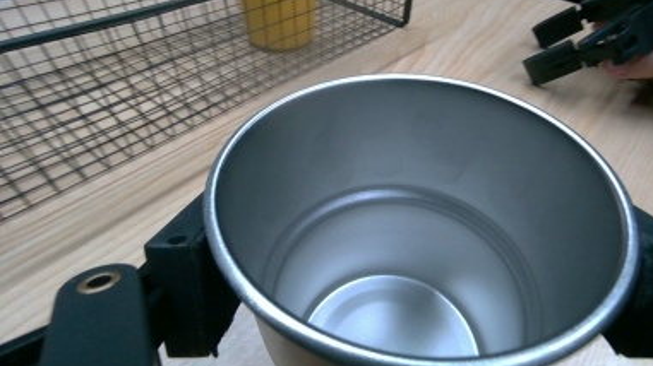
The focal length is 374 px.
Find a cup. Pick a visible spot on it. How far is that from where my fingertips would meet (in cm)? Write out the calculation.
Where the fingertips would meet: at (395, 195), depth ≈ 11.4 cm
Cup: at (421, 240), depth ≈ 11.9 cm
Forward = object depth - fingertip depth = 11.9 - 11.4 = 0.5 cm
Right of the fingertips ≈ 0.9 cm
Down from the fingertips ≈ 1.5 cm
Distance = sqrt(forward^2 + right^2 + down^2) = sqrt(0.5^2 + 0.9^2 + 1.5^2) = 1.8 cm
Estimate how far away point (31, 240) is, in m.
0.18
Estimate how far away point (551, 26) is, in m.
0.35
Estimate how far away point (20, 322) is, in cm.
14.9
